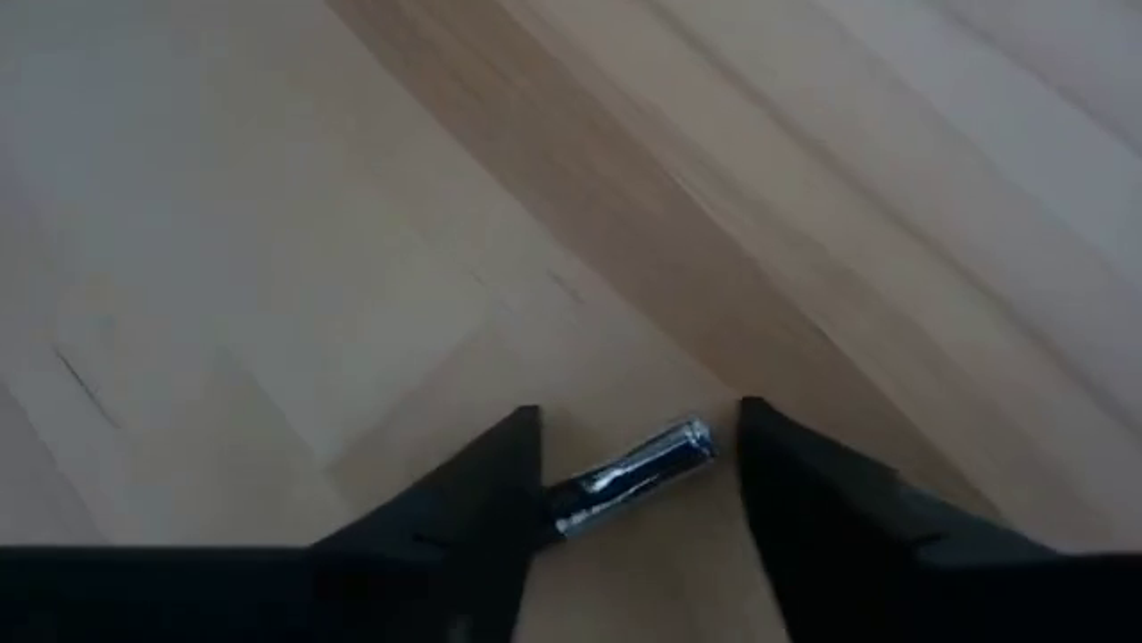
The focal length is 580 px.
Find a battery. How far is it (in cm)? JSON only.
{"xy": [636, 472], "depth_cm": 9.9}
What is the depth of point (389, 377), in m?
0.110
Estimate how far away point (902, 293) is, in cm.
10.0
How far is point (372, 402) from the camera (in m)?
0.110
